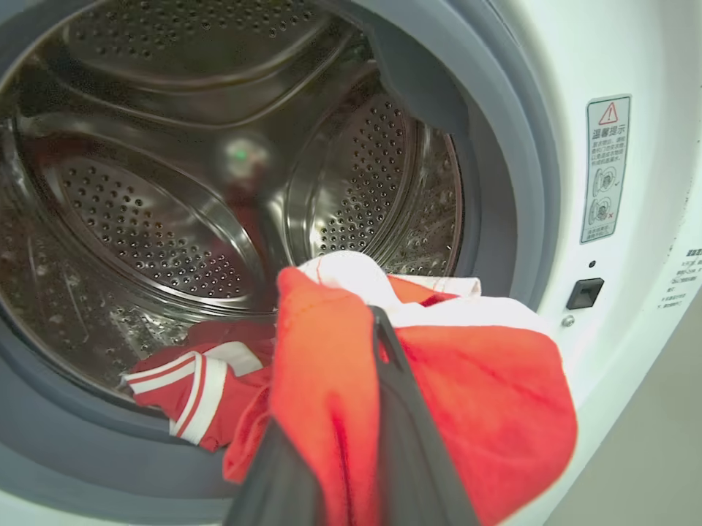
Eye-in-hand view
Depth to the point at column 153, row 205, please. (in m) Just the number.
0.438
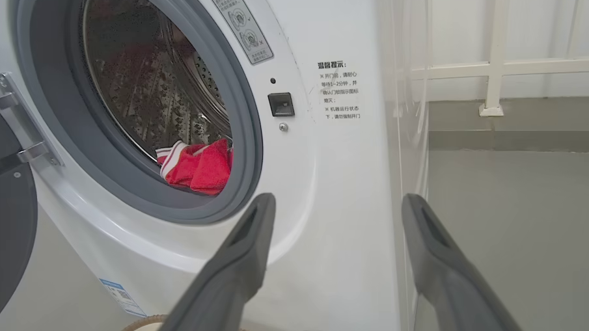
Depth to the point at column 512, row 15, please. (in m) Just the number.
0.777
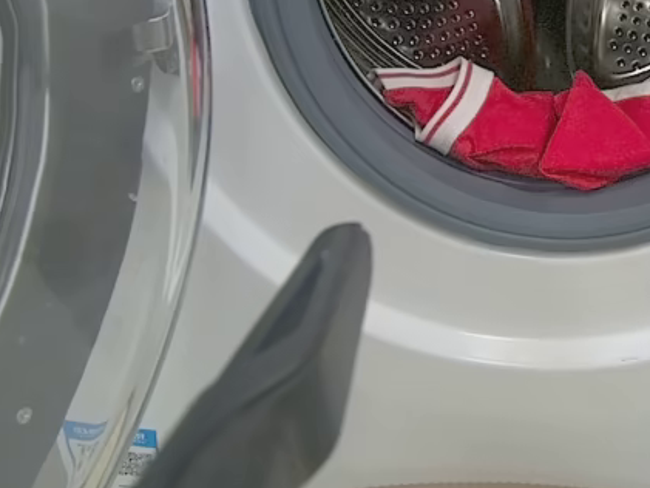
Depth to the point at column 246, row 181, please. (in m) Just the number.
0.438
